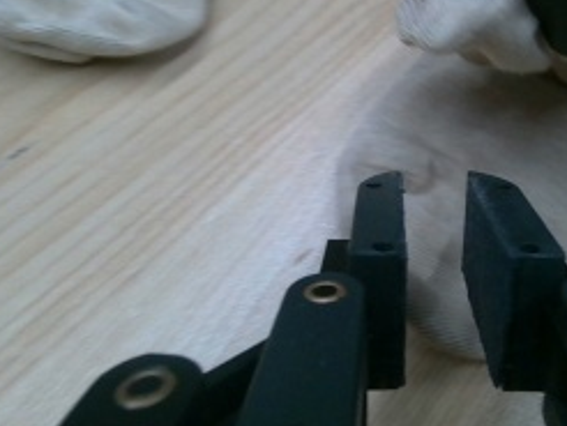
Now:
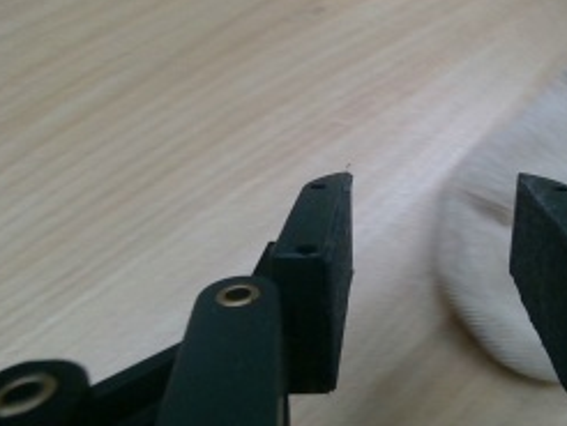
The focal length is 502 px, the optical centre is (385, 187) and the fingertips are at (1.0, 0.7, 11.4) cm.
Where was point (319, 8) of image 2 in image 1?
[17, 150]
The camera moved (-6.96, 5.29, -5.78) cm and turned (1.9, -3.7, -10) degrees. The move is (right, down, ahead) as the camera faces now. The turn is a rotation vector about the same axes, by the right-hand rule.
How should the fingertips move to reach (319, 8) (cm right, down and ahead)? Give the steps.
Match in image 1: (17, 150)
Lens distortion: small
Corrected for the turn = (17, 150) rotated by (-1.9, 3.7, 10) degrees = (76, 110)
Shift in x = 76 − 319 = -243 px
Pixels from centre = 76 − 385 = -309 px
Depth = (focal length × move right − pixels from centre × move ahead) / shift = (502 × (-6.96) − (-309) × (-5.78)) / (-243) = (-3493.92 − 1786.02) / (-243) = -5279.94 / (-243) = 21.7 cm
Right of the camera = (x − centre x) × depth / focal length = (319 − 385) × 21.7 / 502 = -2.9 cm
Down from the camera = (y − centre y) × depth / focal length = (8 − 187) × 21.7 / 502 = -7.7 cm
Offset = (right, down, depth) − fingertips = (-2.9, -7.7, 21.7) − (1.0, 0.7, 11.4) = (-3.9, -8.4, 10.3) cm
If I closed now, would that point be between the fingertips? no
